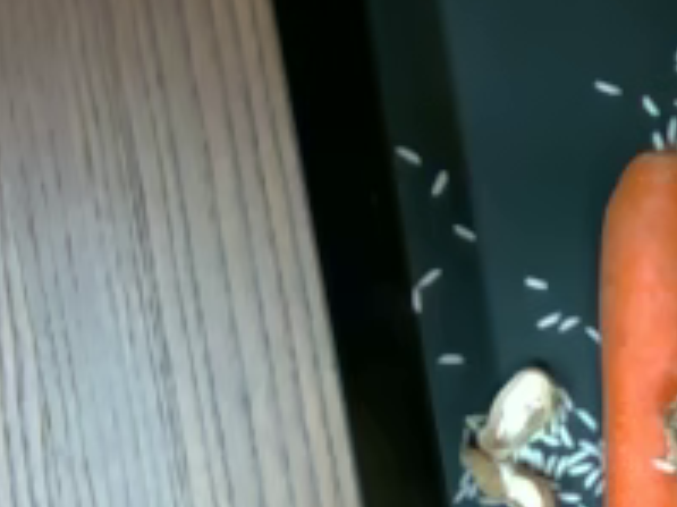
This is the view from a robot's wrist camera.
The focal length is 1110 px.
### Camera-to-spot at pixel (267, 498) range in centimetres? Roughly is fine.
31 cm.

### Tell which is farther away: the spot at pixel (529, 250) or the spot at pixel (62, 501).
The spot at pixel (62, 501).

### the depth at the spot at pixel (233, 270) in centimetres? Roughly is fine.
31 cm.

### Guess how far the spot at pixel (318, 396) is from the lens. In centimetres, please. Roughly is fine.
30 cm.

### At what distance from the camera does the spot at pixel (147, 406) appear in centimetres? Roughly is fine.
32 cm.

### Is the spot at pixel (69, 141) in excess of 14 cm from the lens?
Yep.

